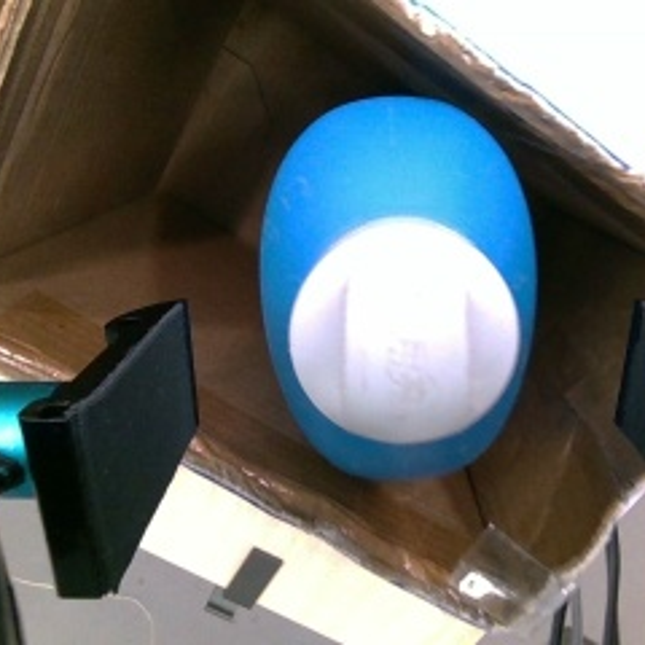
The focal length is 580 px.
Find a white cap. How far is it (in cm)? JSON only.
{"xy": [401, 315], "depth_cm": 7.5}
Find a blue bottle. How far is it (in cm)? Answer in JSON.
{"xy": [399, 251], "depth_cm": 7.4}
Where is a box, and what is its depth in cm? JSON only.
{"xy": [30, 192], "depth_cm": 13.5}
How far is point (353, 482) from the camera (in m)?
0.148
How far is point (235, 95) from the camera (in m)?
0.252
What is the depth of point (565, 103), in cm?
25.3
